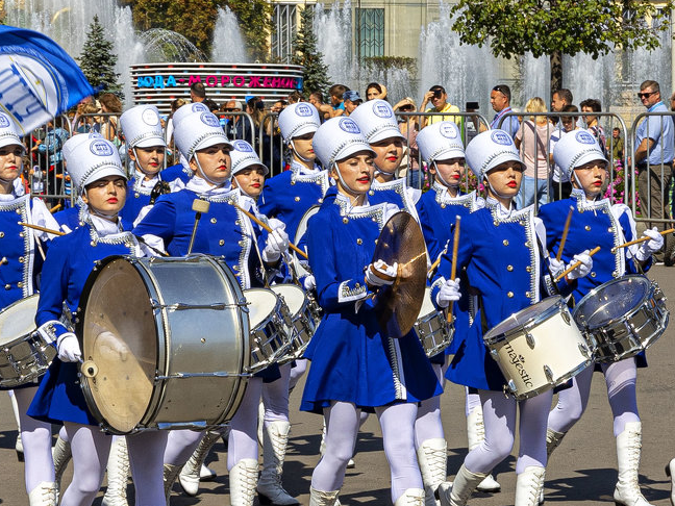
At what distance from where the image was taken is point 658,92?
58.1ft

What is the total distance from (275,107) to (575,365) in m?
13.4

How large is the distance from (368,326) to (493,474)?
9.37ft

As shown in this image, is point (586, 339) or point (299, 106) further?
point (299, 106)

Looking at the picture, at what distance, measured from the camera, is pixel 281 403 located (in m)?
8.85

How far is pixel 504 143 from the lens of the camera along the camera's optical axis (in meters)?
8.04

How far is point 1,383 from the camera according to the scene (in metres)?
7.13

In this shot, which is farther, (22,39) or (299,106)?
(22,39)

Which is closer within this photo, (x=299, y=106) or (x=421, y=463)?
(x=421, y=463)

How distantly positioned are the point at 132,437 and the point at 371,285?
1119 mm

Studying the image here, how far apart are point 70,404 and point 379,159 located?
2.16 meters

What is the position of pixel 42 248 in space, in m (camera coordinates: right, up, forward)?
(-1.34, 0.02, 7.82)

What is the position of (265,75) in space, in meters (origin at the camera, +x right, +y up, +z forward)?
(-1.00, 2.44, 23.72)

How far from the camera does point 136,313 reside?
6.31 meters

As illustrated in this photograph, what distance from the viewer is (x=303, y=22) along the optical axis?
68.4m

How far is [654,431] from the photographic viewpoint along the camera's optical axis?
10.9 metres

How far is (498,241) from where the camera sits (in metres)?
7.88

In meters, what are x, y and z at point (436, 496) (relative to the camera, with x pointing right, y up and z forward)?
(0.48, -1.18, 8.31)

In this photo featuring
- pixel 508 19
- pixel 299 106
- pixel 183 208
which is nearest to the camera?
pixel 183 208

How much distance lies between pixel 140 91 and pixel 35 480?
54.2 ft

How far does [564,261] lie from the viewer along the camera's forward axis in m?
8.69

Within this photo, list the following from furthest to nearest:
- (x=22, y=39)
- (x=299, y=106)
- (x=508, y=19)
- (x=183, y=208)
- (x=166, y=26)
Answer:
1. (x=166, y=26)
2. (x=508, y=19)
3. (x=22, y=39)
4. (x=299, y=106)
5. (x=183, y=208)

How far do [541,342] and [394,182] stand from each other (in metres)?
1.22
